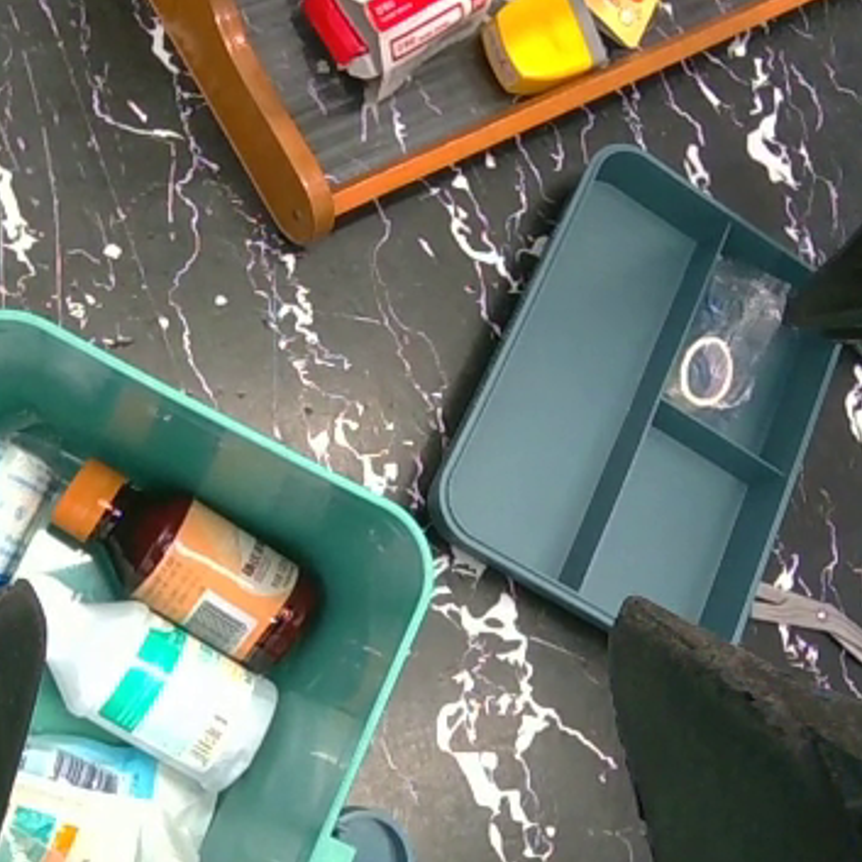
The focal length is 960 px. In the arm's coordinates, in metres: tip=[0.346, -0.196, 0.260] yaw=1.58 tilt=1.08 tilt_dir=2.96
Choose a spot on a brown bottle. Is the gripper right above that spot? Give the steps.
Brown bottle: at (216, 582)
Where the gripper would land: (137, 640)
Offset right in the picture ≈ 0.027 m
Offset up in the picture ≈ 0.021 m
Picture right, in the arm's axes = (cos(yaw), sin(yaw)) = (cos(1.58), sin(1.58)) = (-0.009, 1.000)
Picture up, in the arm's axes = (-sin(yaw), cos(yaw)) = (-1.000, -0.009)
Move = offset right × picture right + offset up × picture up = 0.027 × (-0.009, 1.000) + 0.021 × (-1.000, -0.009) = (-0.021, 0.027) m
Goal = tip + move = (0.346, -0.196) + (-0.021, 0.027) = (0.325, -0.169) m
Length of the move = √((-0.021)² + 0.027²) = 0.034 m
Lined up (within 0.02 m)? 0.034 ≥ 0.02, so no
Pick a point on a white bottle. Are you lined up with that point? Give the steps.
White bottle: at (130, 670)
Where the gripper would land: (137, 640)
Offset right in the picture ≈ -0.002 m
Offset up in the picture ≈ -0.011 m
Picture right, in the arm's axes = (cos(yaw), sin(yaw)) = (cos(1.58), sin(1.58)) = (-0.009, 1.000)
Picture up, in the arm's axes = (-sin(yaw), cos(yaw)) = (-1.000, -0.009)
Move = offset right × picture right + offset up × picture up = -0.002 × (-0.009, 1.000) + (-0.011) × (-1.000, -0.009) = (0.011, -0.002) m
Goal = tip + move = (0.346, -0.196) + (0.011, -0.002) = (0.357, -0.198) m
Length of the move = √(0.011² + (-0.002)²) = 0.011 m
Lined up (within 0.02 m)? 0.011 < 0.02, so yes
